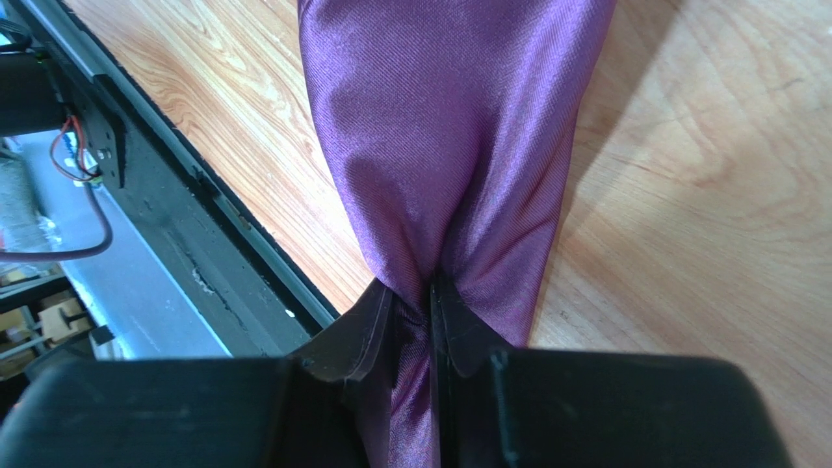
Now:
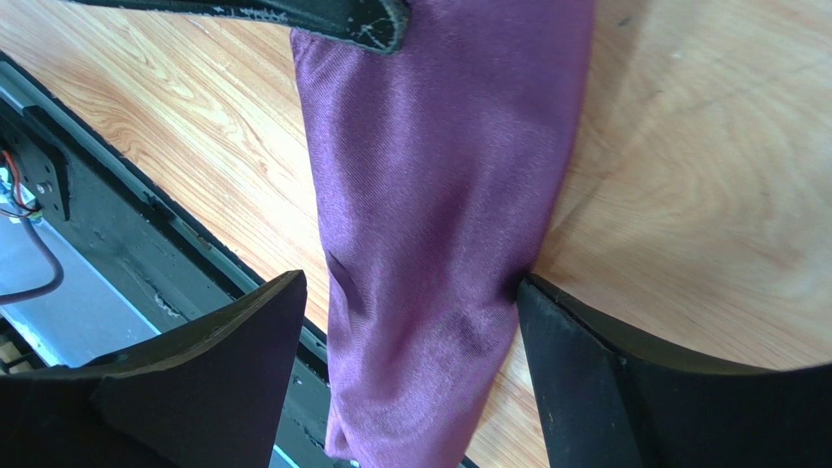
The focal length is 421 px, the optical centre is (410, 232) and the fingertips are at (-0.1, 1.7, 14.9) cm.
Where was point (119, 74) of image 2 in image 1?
[179, 44]
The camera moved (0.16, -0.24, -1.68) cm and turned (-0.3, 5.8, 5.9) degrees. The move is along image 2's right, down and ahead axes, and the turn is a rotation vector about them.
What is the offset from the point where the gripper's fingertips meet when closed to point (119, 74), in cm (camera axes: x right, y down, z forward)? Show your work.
Same point in image 1: (179, 44)
Lens distortion: small
With the camera's turn undone = (179, 44) rotated by (0.3, -5.8, -5.9) degrees = (99, 57)
Parallax in x = 99 − 119 = -20 px
Pixels from centre = 99 − 410 = -311 px
Depth = (focal length × move right − pixels from centre × move ahead) / parallax = (421 × 0.16 − (-311) × (-1.68)) / (-20) = (67.36 − 522.48) / (-20) = -455.12 / (-20) = 22.8 cm
Right of the camera ≈ -16.0 cm
Down from the camera ≈ -8.7 cm
From the fingertips = (right, down, depth) − fingertips = (-16.0, -8.7, 22.8) − (-0.1, 1.7, 14.9) = (-15.9, -10.4, 7.9) cm
If I closed now, would that point be between the fingertips? no
